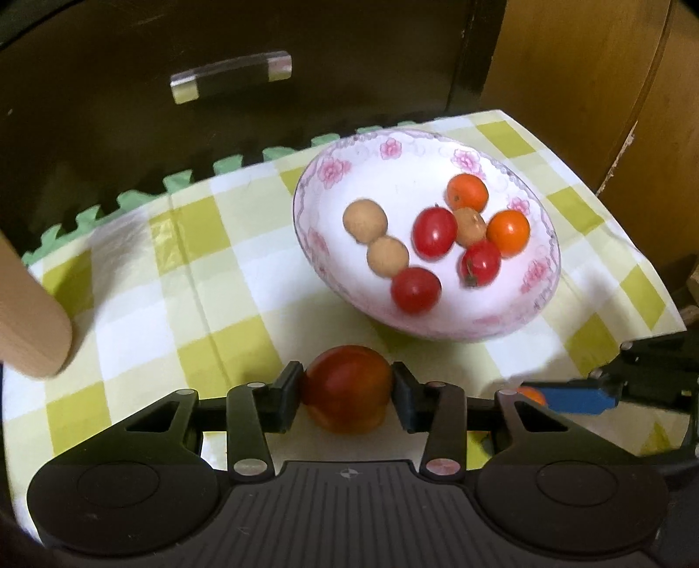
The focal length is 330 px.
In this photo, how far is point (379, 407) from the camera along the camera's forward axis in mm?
125

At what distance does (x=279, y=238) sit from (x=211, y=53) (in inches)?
6.11

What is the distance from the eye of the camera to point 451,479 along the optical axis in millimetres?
57

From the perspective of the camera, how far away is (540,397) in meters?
0.142

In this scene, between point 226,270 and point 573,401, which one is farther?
point 226,270

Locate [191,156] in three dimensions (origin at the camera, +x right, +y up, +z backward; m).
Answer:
(-0.135, 0.120, -0.239)

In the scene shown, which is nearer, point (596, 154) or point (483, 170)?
point (483, 170)

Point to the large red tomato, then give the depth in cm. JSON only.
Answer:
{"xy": [346, 387], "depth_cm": 12.3}

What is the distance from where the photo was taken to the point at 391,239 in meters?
0.188

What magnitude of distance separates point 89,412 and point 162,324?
76mm

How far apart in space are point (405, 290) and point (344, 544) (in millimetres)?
141

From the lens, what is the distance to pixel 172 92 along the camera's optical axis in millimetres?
185

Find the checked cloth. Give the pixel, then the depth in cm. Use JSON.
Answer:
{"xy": [144, 280], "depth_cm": 19.2}

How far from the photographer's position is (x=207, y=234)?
215mm

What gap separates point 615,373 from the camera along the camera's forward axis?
11.5 centimetres

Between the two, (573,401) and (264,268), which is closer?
(573,401)

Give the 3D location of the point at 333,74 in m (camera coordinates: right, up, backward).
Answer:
(-0.014, 0.190, -0.234)

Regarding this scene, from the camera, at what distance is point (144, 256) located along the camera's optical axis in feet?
0.658

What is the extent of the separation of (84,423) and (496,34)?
0.487m
